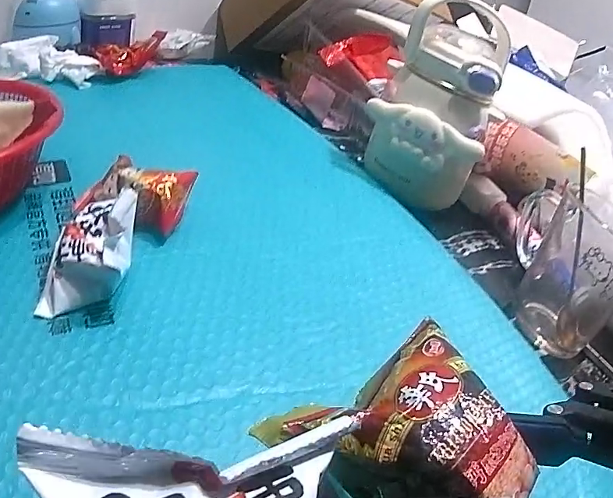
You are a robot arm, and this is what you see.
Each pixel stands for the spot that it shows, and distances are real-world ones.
Pixel (182, 146) and pixel (347, 40) are 11in apart.
Along the camera's viewing axis, pixel (326, 25) is 23in out.
In the real scene, pixel (526, 316) and pixel (216, 35) are separated by 23in, point to point.
The distance of pixel (326, 25) from pixel (292, 369) is about 20in.
Of pixel (347, 40) and pixel (292, 369), the one nearer the lens is pixel (292, 369).
Pixel (154, 100) is at a depth of 18in.
With pixel (526, 316) set to zero depth, pixel (216, 35) sits at 13in.
